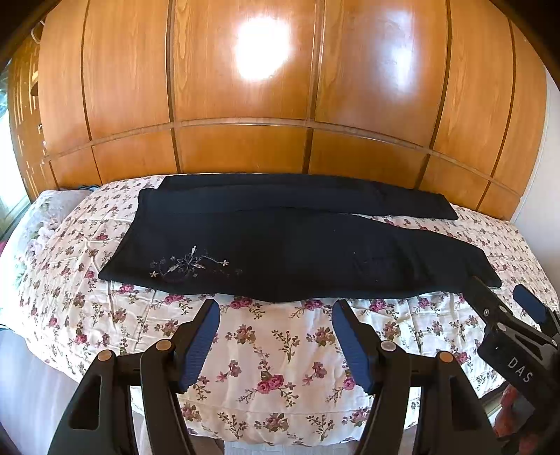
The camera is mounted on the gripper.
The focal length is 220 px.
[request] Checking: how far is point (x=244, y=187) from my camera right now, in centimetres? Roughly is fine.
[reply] 42 cm
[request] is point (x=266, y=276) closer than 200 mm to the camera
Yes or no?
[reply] no
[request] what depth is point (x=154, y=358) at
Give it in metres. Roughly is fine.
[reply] 0.06 m
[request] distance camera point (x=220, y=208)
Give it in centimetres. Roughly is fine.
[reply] 41 cm
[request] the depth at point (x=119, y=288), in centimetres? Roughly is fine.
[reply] 28 cm
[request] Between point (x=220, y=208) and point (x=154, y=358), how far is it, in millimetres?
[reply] 365 mm
